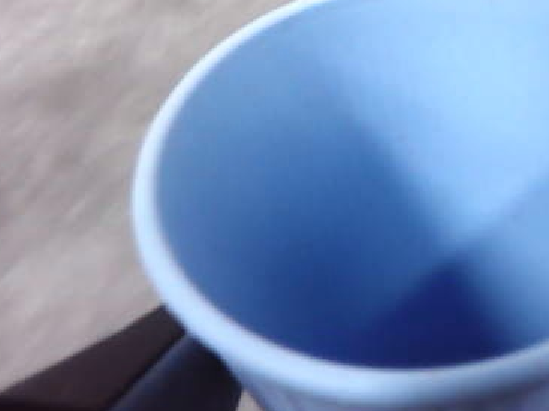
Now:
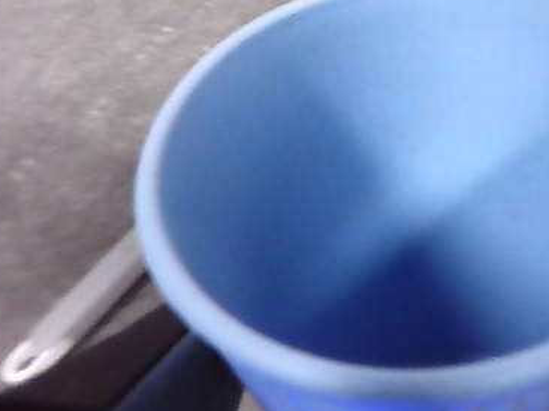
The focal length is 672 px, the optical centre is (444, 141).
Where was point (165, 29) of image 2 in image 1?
[45, 17]
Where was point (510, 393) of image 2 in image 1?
moved
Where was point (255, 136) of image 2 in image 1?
moved
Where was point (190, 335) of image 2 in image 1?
on the gripper
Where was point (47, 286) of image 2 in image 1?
out of view
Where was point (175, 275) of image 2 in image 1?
on the gripper
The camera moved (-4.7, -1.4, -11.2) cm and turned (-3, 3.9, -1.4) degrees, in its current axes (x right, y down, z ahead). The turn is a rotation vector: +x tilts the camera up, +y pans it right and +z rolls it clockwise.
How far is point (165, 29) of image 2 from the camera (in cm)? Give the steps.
In image 1: (45, 17)
Lens distortion: small
Corrected for the turn = (45, 17) rotated by (3, -3.9, 1.4) degrees = (-21, -37)
Shift in x = -21 - 165 = -186 px
Pixels from centre = -21 - 444 = -465 px
Depth = (focal length * move right - pixels from centre * move ahead) / shift = (672 * (-4.7) - (-465) * (-11.2)) / (-186) = (-3158.4 - 5208) / (-186) = -8366.4 / (-186) = 45.0 cm
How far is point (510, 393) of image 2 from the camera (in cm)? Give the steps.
In image 1: it moved, so can't triangulate
Depth ≈ 6.3 cm
